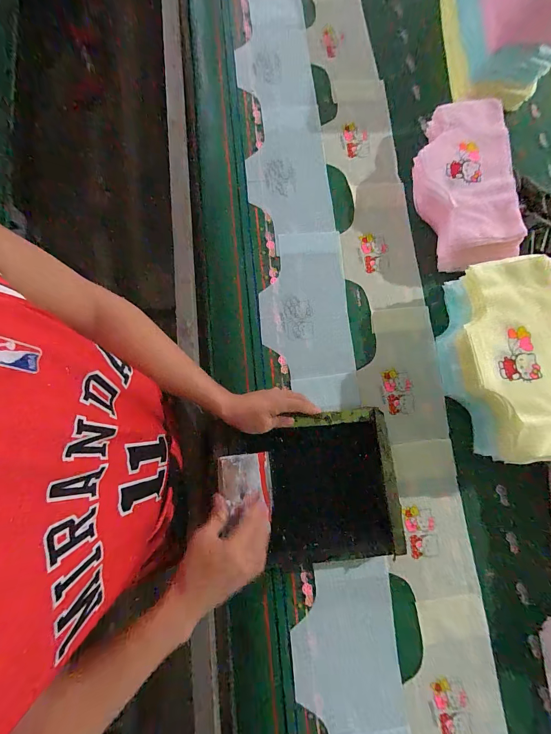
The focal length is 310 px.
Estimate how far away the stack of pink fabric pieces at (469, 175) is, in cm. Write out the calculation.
Endpoints: (449, 103), (478, 264)
True size ≈ 31.5 cm
Size in the image = √((478 - 449)² + (264 - 103)²) = 164 px
Distance = focal length · true size / size in the image = 310 · 31.5 / 164 = 59.5 cm
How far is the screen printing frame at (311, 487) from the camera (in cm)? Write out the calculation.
Endpoints: (218, 490), (393, 468)
True size ≈ 28.4 cm
Size in the image = √((393 - 218)² + (490 - 468)²) = 176 px
Distance = focal length · true size / size in the image = 310 · 28.4 / 176 = 50.0 cm
